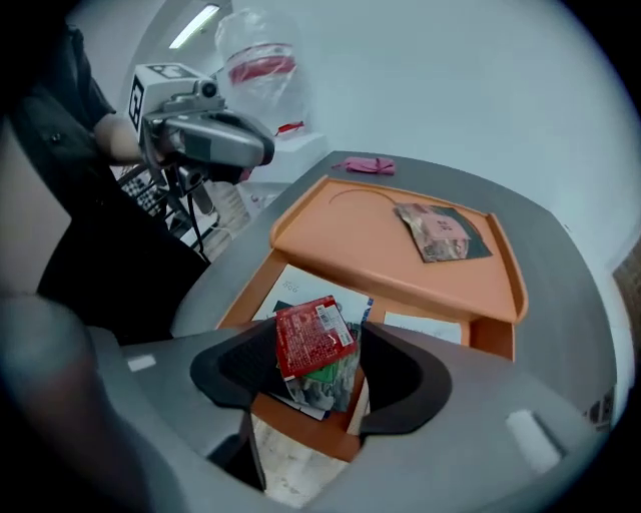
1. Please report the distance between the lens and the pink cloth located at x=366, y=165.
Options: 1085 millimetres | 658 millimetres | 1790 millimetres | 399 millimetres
399 millimetres
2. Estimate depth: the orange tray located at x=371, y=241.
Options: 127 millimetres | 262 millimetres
127 millimetres
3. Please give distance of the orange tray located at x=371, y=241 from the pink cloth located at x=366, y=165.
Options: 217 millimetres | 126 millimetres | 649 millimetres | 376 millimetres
376 millimetres
